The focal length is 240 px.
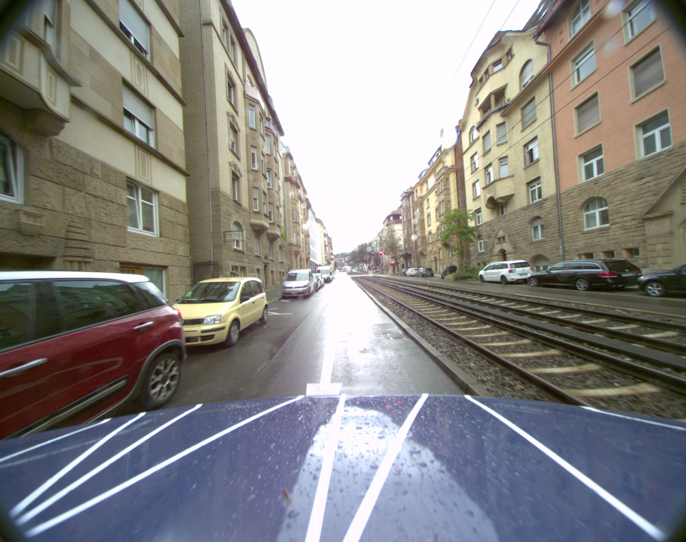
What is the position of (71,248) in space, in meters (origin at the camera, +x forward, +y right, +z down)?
(5.99, -6.78, -0.64)

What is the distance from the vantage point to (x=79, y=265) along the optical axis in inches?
240

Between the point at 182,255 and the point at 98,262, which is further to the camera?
the point at 182,255

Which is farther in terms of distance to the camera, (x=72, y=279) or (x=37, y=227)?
(x=72, y=279)

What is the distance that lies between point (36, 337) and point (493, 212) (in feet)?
101

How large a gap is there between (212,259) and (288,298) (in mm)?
5009

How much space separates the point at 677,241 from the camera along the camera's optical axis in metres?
11.6

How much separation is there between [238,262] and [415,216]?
4599cm

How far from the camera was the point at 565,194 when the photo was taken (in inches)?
680

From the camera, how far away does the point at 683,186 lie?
36.8 ft

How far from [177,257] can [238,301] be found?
20.0 feet

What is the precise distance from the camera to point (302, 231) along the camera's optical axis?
4135cm

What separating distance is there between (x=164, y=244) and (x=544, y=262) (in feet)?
84.9

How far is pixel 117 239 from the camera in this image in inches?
289

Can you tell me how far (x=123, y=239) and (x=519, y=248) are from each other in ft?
89.3

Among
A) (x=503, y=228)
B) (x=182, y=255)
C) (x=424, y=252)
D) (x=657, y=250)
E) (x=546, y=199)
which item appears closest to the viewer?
(x=182, y=255)

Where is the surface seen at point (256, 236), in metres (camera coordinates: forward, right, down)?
(19.85, -7.20, -3.09)

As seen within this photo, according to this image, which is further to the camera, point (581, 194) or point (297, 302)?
point (581, 194)

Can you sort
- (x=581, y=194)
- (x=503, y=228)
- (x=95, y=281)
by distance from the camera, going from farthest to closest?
(x=503, y=228) > (x=581, y=194) > (x=95, y=281)

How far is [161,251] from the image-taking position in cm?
910

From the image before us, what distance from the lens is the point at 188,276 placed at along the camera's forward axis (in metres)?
10.5

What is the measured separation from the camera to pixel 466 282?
22.5 metres

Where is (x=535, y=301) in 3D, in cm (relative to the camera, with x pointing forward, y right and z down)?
(957, 759, 111)
